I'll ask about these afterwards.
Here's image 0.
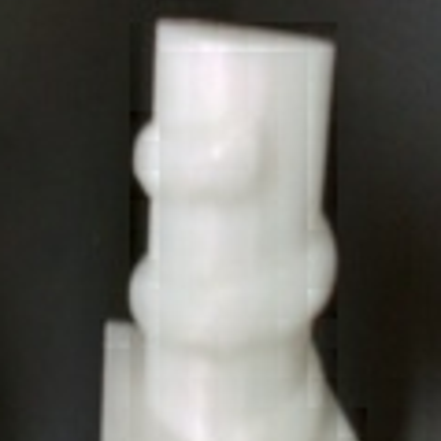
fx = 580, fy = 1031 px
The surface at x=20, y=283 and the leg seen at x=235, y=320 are 39 millimeters apart.
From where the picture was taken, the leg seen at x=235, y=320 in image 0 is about 59 millimeters away.
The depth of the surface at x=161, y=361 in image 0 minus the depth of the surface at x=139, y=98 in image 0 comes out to -20 millimeters.
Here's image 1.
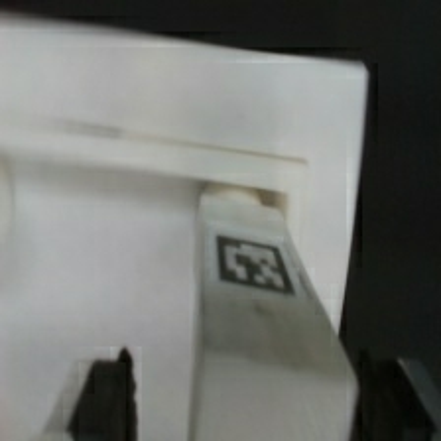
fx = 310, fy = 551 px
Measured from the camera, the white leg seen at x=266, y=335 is 66 millimeters away.
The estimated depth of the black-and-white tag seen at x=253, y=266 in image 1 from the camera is 82 millimeters.
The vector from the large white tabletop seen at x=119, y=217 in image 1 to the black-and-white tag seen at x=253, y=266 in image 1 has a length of 84 millimeters.
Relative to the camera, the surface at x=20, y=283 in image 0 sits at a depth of 83 millimeters.
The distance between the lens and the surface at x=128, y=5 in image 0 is 81 millimeters.
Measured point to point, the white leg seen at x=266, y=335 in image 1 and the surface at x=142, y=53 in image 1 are 74 millimeters apart.
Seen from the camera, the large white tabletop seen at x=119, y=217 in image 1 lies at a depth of 145 millimeters.
